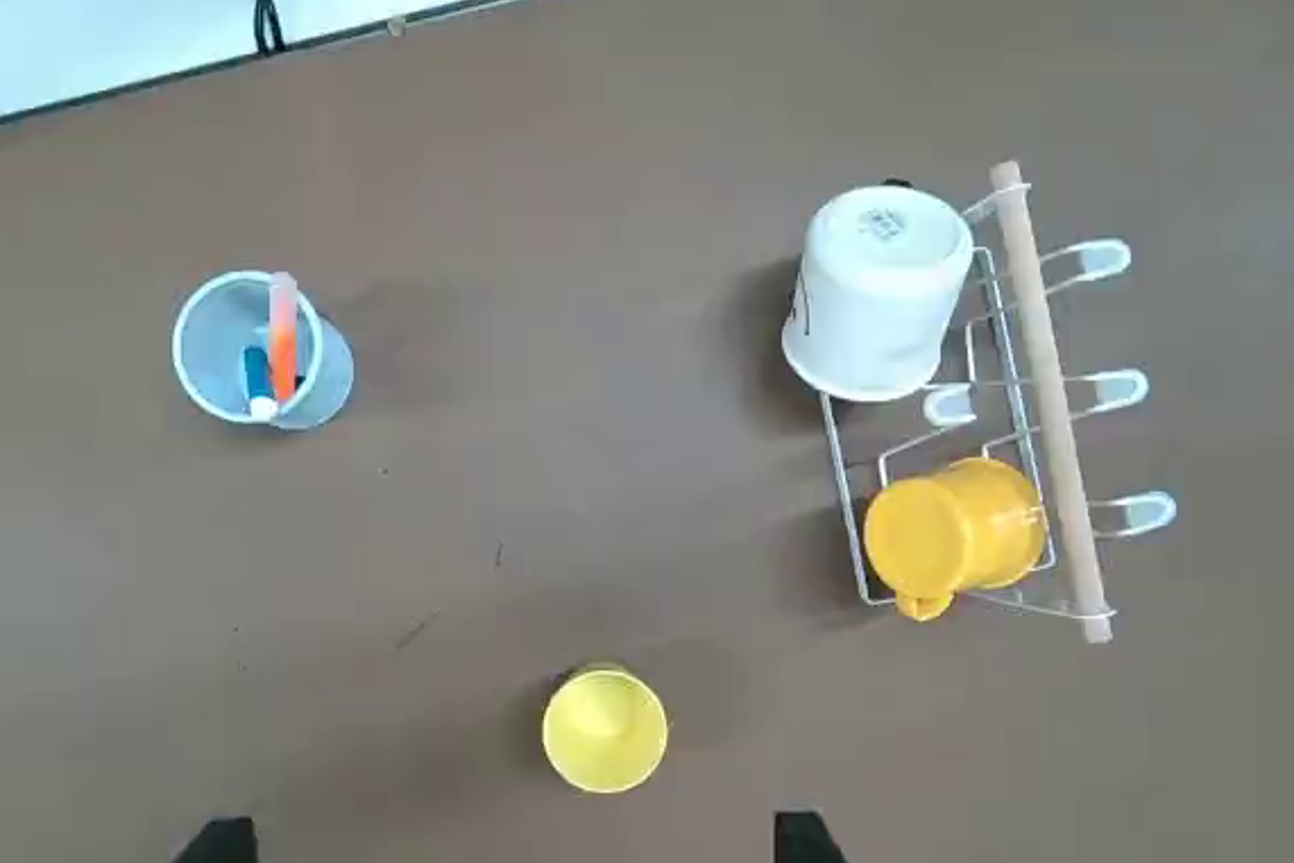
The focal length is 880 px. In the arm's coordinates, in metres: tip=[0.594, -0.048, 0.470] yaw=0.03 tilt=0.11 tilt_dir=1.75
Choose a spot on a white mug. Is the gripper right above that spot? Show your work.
White mug: at (889, 248)
Going straight down, the gripper lands at: (573, 584)
Error right in the image ≈ 0.171 m
Error up in the image ≈ 0.189 m
Image right, in the arm's axes = (cos(yaw), sin(yaw)) = (cos(0.03), sin(0.03)) = (1.000, 0.030)
Image up, in the arm's axes = (-sin(yaw), cos(yaw)) = (-0.030, 1.000)
Move = error right * image right + error up * image up = 0.171 * (1.000, 0.030) + 0.189 * (-0.030, 1.000) = (0.165, 0.194) m
New position = tip + move = (0.594, -0.048) + (0.165, 0.194) = (0.759, 0.146) m
Distance to move = sqrt(0.165^2 + 0.194^2) = 0.255 m
Lined up (within 0.02 m)? 0.255 >= 0.02, so no
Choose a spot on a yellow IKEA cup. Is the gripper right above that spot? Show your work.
Yellow IKEA cup: at (964, 528)
Going straight down, the gripper lands at: (573, 584)
Error right in the image ≈ 0.206 m
Error up in the image ≈ 0.041 m
Image right, in the arm's axes = (cos(yaw), sin(yaw)) = (cos(0.03), sin(0.03)) = (1.000, 0.030)
Image up, in the arm's axes = (-sin(yaw), cos(yaw)) = (-0.030, 1.000)
Move = error right * image right + error up * image up = 0.206 * (1.000, 0.030) + 0.041 * (-0.030, 1.000) = (0.205, 0.047) m
New position = tip + move = (0.594, -0.048) + (0.205, 0.047) = (0.799, -0.001) m
Distance to move = sqrt(0.205^2 + 0.047^2) = 0.210 m
Lined up (within 0.02 m)? 0.210 >= 0.02, so no
